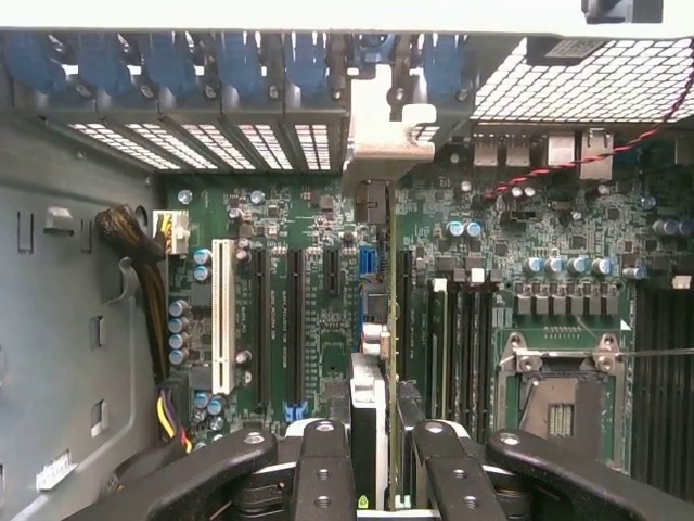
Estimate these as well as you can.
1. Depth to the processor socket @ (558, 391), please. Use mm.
249
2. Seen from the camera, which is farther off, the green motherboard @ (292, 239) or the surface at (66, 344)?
green motherboard @ (292, 239)
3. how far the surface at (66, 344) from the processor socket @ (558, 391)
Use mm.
254
